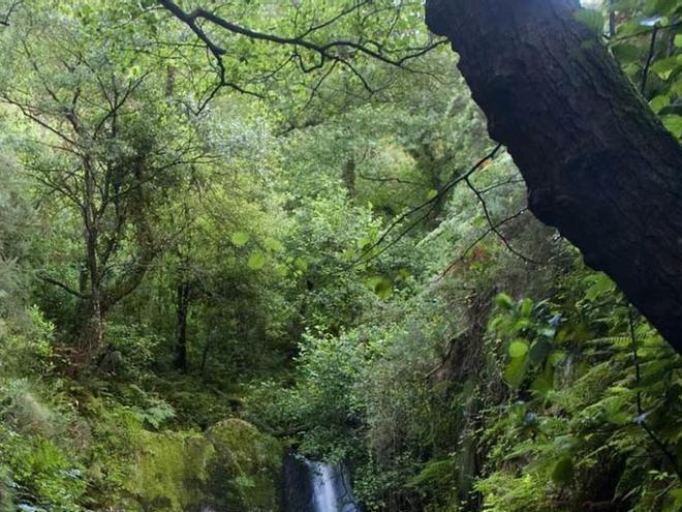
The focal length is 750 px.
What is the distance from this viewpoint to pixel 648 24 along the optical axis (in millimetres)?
1393

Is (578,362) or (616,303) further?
(578,362)

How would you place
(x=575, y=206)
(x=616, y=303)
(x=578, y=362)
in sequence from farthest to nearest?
(x=578, y=362) > (x=616, y=303) > (x=575, y=206)

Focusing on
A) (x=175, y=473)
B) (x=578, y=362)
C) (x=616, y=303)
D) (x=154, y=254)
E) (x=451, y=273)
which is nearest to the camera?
(x=616, y=303)

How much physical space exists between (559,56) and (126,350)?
11363 millimetres

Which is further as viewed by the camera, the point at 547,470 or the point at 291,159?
the point at 291,159

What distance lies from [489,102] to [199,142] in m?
9.57

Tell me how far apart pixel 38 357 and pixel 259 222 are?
3727mm

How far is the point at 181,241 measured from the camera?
11730 mm

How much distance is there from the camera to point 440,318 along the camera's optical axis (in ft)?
24.6

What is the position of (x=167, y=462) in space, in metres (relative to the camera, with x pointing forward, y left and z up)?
(9.88, 2.25, -2.70)

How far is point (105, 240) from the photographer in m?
11.3

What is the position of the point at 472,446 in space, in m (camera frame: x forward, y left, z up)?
(6.60, -1.17, -1.68)

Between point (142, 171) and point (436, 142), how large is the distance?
8.03 metres

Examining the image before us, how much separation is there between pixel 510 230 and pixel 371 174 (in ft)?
39.2

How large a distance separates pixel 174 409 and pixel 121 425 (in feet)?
6.03

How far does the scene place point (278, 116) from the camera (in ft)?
22.7

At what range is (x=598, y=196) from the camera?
141 cm

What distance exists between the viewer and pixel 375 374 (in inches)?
316

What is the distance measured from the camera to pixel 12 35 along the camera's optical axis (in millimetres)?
10150

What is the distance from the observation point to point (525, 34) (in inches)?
58.0

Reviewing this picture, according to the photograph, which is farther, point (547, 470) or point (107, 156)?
point (107, 156)

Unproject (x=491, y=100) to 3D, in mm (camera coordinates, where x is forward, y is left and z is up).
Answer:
(1507, -304, 314)
